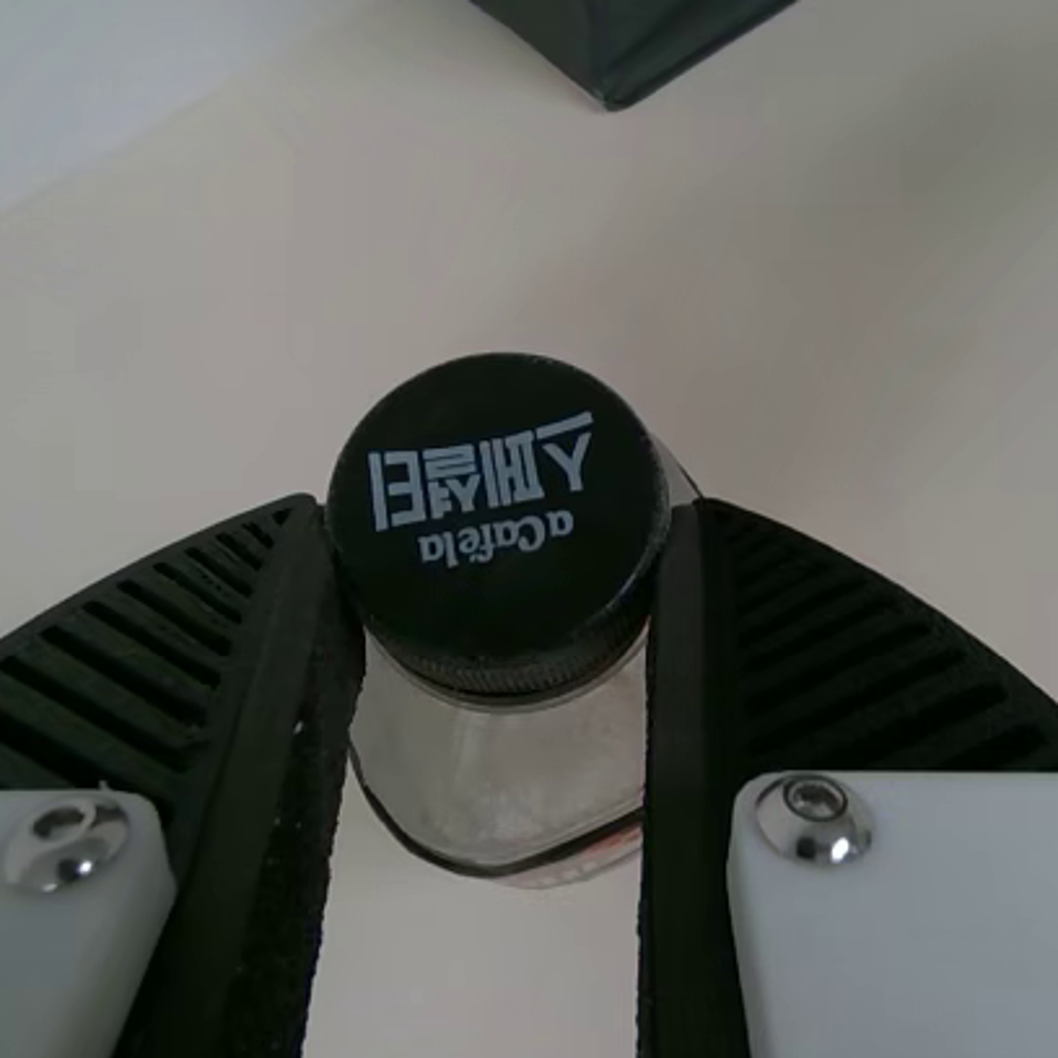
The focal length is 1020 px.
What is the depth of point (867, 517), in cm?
32.9
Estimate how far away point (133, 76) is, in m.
0.429
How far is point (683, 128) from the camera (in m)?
0.421
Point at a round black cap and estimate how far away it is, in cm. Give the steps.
Pixel: (496, 506)
Opposite edges: (497, 353), (497, 698)
Size in pixels = 698 - 353 = 345 px
Physical size: about 4.2 cm
Depth = focal length * physical size / size in pixels = 1020 * 4.2 / 345 = 12.4 cm
